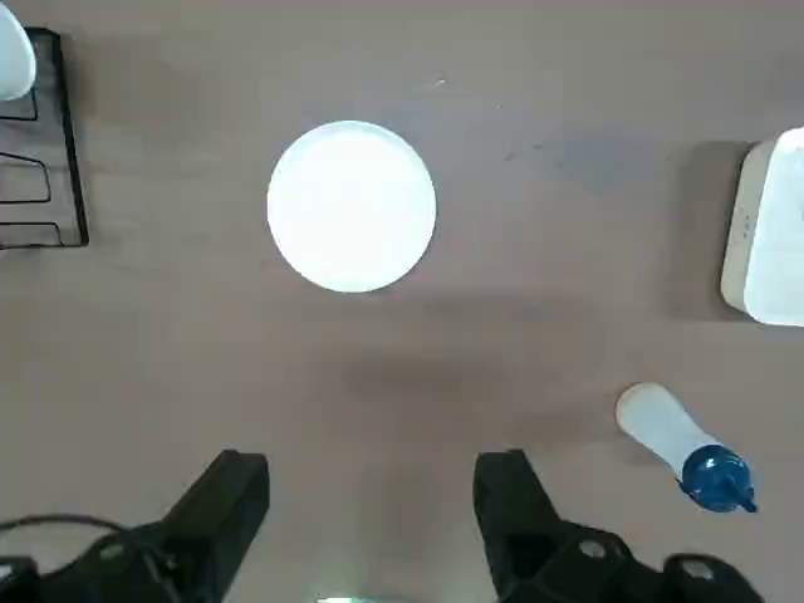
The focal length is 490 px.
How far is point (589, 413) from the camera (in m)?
0.599
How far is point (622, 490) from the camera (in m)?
0.620
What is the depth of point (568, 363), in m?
0.586
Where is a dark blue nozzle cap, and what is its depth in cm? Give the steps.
Pixel: (716, 478)
Edges: (718, 445), (718, 511)
Apparent size = 511 − 445 = 66 px
True size ≈ 6.0 cm
Distance from the camera = focal length × true size ÷ apparent size = 490 × 6.0 ÷ 66 = 44.5 cm
